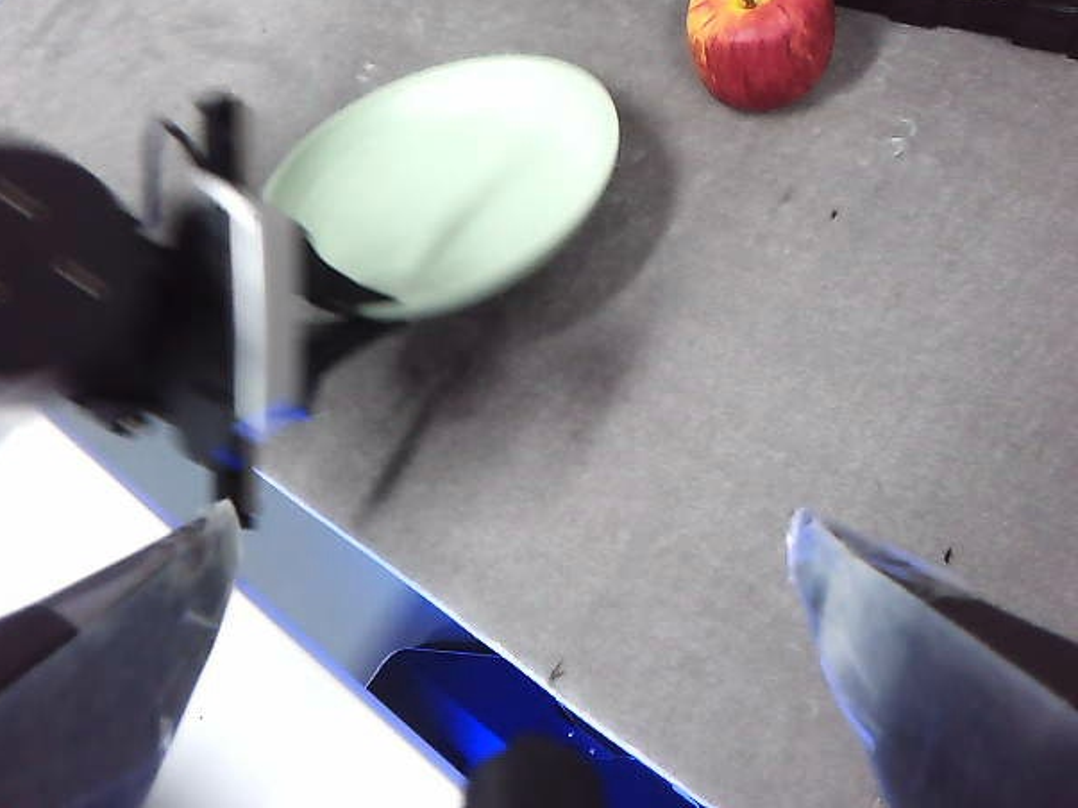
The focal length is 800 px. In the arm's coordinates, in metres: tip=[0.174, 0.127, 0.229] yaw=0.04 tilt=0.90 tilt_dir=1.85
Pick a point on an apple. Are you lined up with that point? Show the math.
Apple: pixel (760, 25)
Going straight down, the gripper lands at: (669, 698)
Offset right in the image ≈ 0.071 m
Offset up in the image ≈ 0.275 m
Image right, in the arm's axes = (cos(yaw), sin(yaw)) = (cos(0.04), sin(0.04)) = (0.999, 0.040)
Image up, in the arm's axes = (-sin(yaw), cos(yaw)) = (-0.040, 0.999)
Move = offset right × image right + offset up × image up = 0.071 × (0.999, 0.040) + 0.275 × (-0.040, 0.999) = (0.060, 0.278) m
Goal = tip + move = (0.174, 0.127) + (0.060, 0.278) = (0.234, 0.405) m
Length of the move = √(0.060² + 0.278²) = 0.284 m
Lined up (within 0.02 m)? 0.284 ≥ 0.02, so no
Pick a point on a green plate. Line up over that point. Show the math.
Green plate: pixel (454, 172)
Going straight down, the gripper lands at: (669, 698)
Offset right in the image ≈ -0.098 m
Offset up in the image ≈ 0.281 m
Image right, in the arm's axes = (cos(yaw), sin(yaw)) = (cos(0.04), sin(0.04)) = (0.999, 0.040)
Image up, in the arm's axes = (-sin(yaw), cos(yaw)) = (-0.040, 0.999)
Move = offset right × image right + offset up × image up = -0.098 × (0.999, 0.040) + 0.281 × (-0.040, 0.999) = (-0.109, 0.277) m
Goal = tip + move = (0.174, 0.127) + (-0.109, 0.277) = (0.065, 0.404) m
Length of the move = √((-0.109)² + 0.277²) = 0.298 m
Lined up before moving (within 0.02 m)? 0.298 ≥ 0.02, so no
